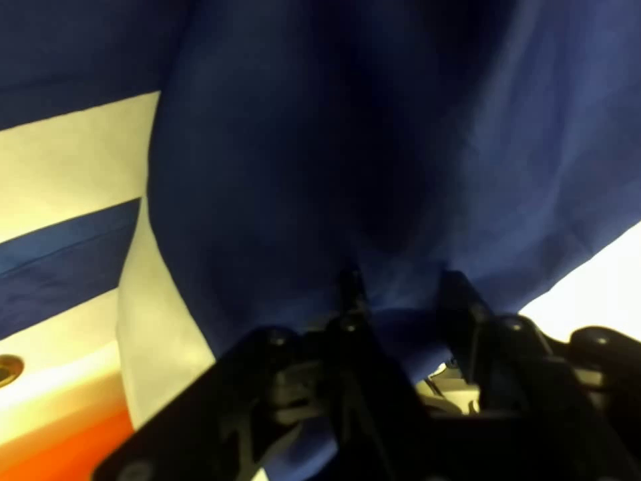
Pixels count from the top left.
Point (11,425) vs point (360,117), which is nearer the lens?
point (360,117)
Please estimate how far point (11,425) lies from point (163,71). In cm, please.
17.0
depth from camera for point (639,111)
In cm, please.
14.6
Depth estimate for point (193,427), please. In cm, please.
9.0
Point (292,61) — depth, in cm?
15.0
Give me the depth of point (483,122). In cm, please.
13.4
i need the depth for point (163,71)
In cm, please.
16.2
